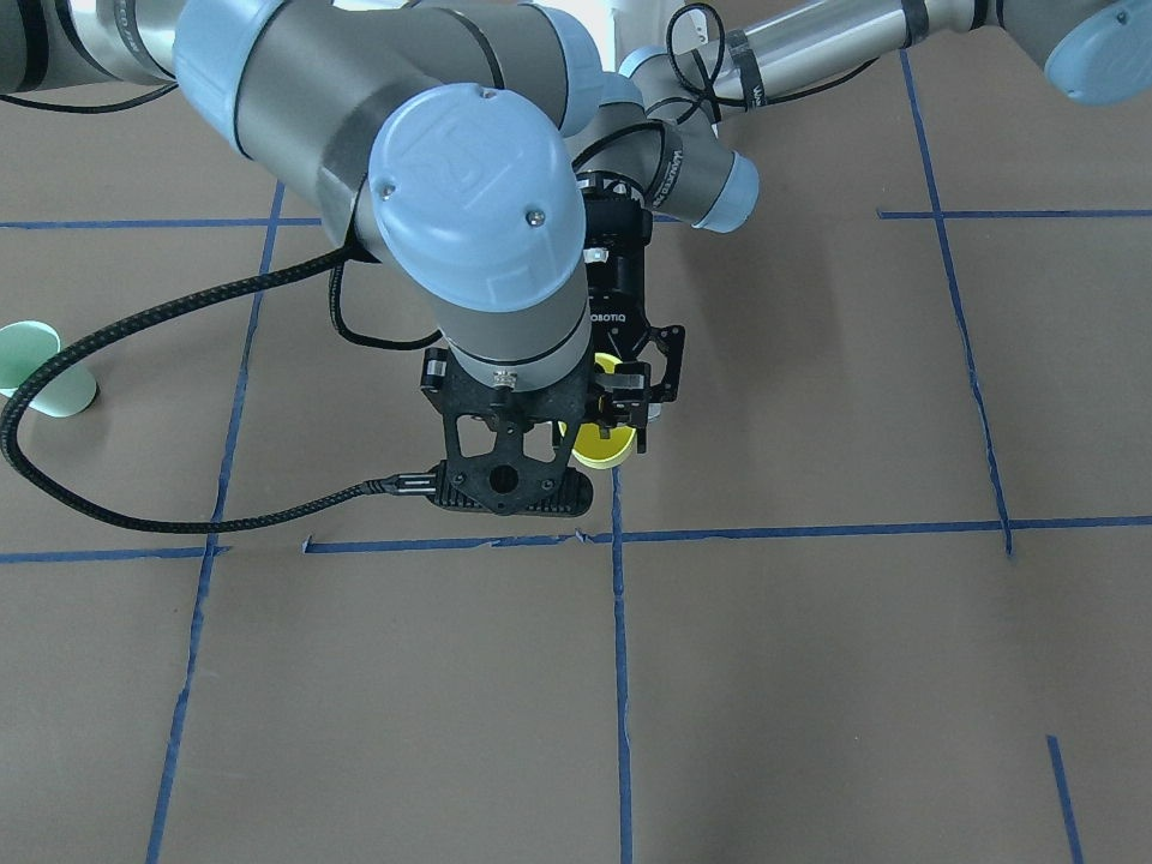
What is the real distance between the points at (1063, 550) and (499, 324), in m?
0.706
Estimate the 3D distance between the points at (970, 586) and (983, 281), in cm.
37.4
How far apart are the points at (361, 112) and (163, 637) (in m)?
0.657
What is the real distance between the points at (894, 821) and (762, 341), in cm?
50.2
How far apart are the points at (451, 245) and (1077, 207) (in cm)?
96.8
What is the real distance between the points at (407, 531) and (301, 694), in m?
0.174
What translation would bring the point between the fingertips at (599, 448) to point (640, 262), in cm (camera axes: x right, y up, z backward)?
3.2, 15.5, -2.5
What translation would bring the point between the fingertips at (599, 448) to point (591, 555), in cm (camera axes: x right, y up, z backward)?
-2.3, -10.8, -16.1
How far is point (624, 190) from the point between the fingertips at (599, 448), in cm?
21.6
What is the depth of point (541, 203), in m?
0.300
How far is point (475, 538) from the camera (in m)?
0.828
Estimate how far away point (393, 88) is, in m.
0.331
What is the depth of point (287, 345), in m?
0.910
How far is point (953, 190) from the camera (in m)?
1.039
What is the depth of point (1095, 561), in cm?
84.7
